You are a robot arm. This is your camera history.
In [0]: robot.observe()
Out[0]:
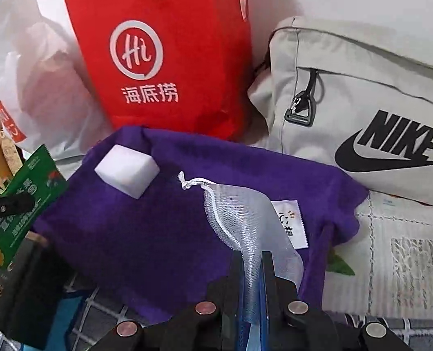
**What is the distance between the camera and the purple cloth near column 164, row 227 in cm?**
26.9

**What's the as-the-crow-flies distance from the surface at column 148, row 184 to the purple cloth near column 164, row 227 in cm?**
6.9

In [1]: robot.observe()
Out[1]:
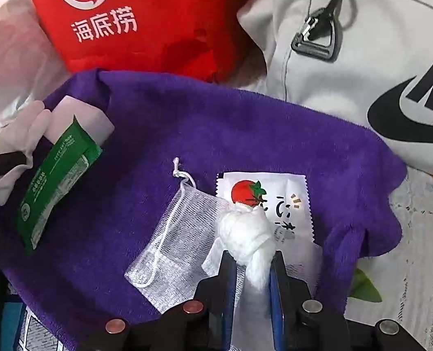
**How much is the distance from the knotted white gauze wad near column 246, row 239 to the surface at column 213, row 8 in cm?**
18.2

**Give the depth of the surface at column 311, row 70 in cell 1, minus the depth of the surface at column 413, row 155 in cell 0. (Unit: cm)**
-5.1

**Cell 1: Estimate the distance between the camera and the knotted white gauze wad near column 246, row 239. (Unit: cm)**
11.5

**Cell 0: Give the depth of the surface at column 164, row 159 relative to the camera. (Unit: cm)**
34.8

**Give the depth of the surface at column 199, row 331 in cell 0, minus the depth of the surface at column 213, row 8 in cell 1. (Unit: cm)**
-11.0

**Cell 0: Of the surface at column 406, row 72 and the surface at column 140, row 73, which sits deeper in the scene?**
surface at column 140, row 73

